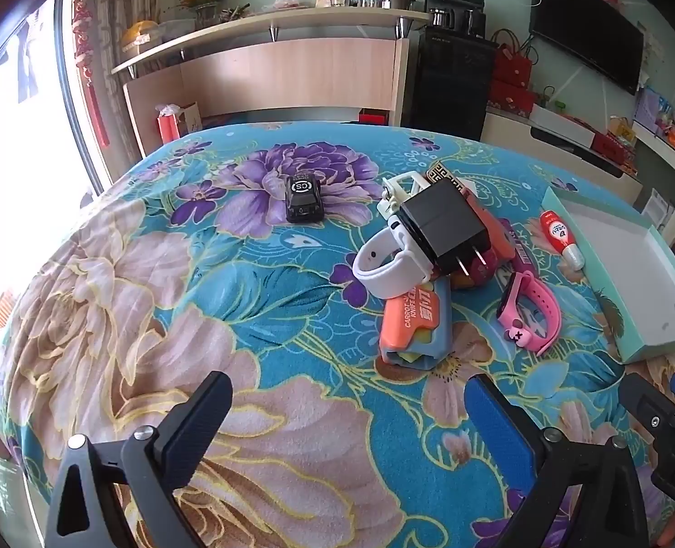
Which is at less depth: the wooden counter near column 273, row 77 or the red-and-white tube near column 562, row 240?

red-and-white tube

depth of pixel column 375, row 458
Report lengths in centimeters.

11.3

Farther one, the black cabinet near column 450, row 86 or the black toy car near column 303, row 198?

black cabinet

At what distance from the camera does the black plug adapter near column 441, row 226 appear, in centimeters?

16.0

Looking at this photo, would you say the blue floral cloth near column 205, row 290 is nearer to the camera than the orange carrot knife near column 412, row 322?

No.

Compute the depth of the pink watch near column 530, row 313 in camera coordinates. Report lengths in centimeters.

17.2

